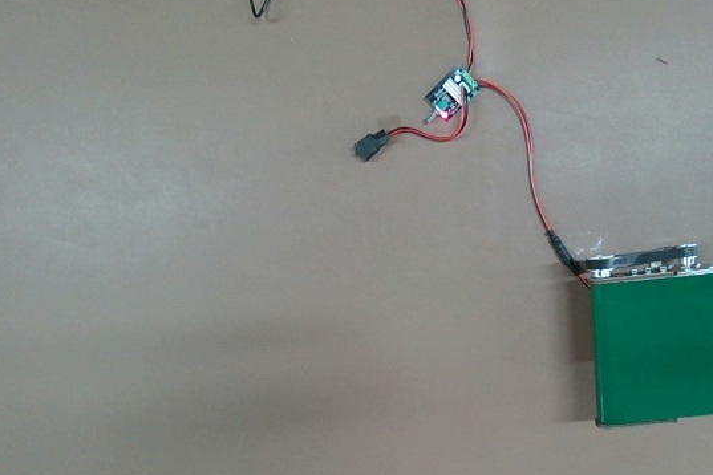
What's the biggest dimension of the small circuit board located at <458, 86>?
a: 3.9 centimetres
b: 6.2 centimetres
b
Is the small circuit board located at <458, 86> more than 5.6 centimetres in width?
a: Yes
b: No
b
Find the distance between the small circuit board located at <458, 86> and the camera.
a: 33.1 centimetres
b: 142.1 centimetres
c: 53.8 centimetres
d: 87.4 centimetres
c
